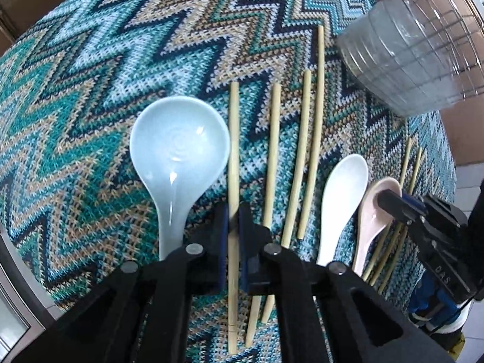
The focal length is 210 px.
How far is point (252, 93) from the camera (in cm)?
13.7
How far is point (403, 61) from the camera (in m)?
0.119
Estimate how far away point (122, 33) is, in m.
0.114
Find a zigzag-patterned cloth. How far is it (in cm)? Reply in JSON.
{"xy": [186, 22], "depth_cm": 12.9}
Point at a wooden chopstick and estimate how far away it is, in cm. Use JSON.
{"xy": [367, 272], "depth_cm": 14.7}
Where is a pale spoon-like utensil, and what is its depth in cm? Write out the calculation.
Position in the image: (180, 137)
Edge pixels: (144, 184), (227, 160)
Apparent size = √((227 - 144)² + (184 - 160)²) = 86 px
Physical size ≈ 4.5 cm
Distance = focal length × physical size / apparent size = 210 × 4.5 / 86 = 11.0 cm
